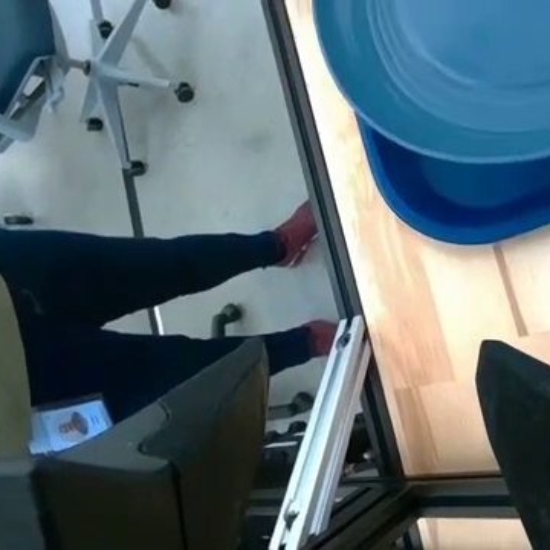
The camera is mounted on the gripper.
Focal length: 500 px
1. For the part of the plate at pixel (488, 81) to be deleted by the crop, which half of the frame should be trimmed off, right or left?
Right
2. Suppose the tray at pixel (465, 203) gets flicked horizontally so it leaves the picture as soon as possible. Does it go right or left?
Right
